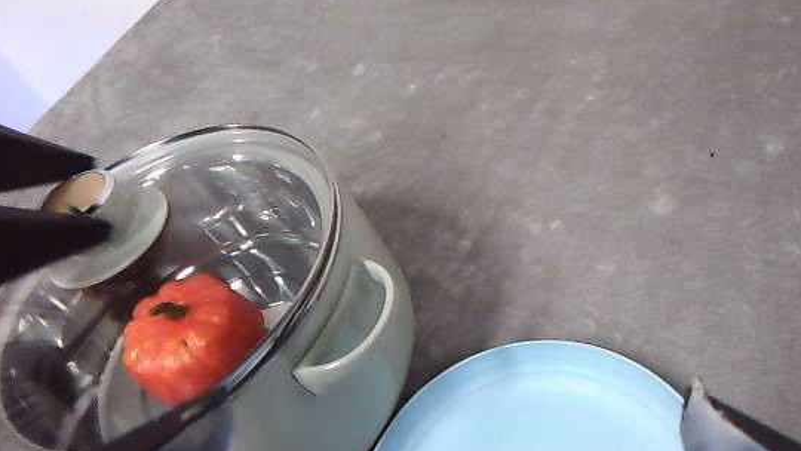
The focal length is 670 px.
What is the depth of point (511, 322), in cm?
45.1
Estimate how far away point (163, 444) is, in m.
0.101
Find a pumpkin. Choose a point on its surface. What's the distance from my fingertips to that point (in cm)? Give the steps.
Where the fingertips would meet: at (457, 404), depth ≈ 13.4 cm
Pumpkin: at (193, 337), depth ≈ 38.1 cm
Forward = object depth - fingertip depth = 38.1 - 13.4 = 24.7 cm
Right of the fingertips ≈ -15.0 cm
Down from the fingertips ≈ 0.9 cm
Straight-line distance = √(forward² + right² + down²) = √(24.7² + (-15.0)² + 0.9²) = 28.9 cm
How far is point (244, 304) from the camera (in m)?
0.411
